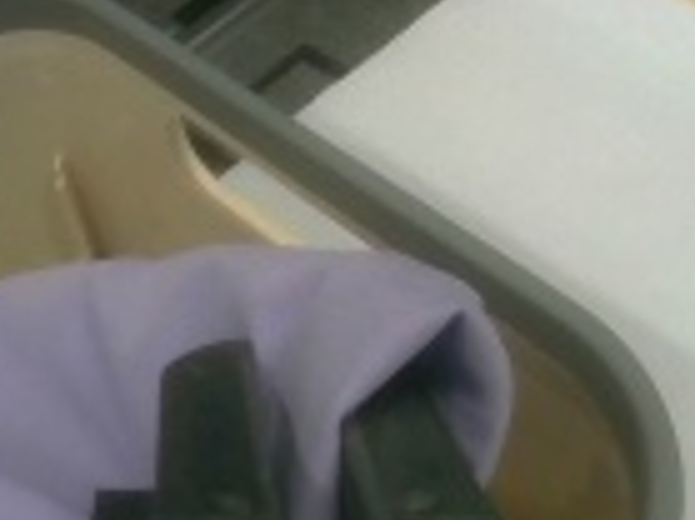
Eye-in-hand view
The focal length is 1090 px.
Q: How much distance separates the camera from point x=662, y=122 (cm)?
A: around 31.6 cm
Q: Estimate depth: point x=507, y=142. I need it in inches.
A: around 12.4 in
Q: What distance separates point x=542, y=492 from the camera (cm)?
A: around 18.7 cm
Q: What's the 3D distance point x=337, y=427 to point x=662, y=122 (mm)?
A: around 246 mm
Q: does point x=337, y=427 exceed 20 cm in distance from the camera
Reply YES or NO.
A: NO
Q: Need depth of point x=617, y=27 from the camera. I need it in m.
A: around 0.341 m
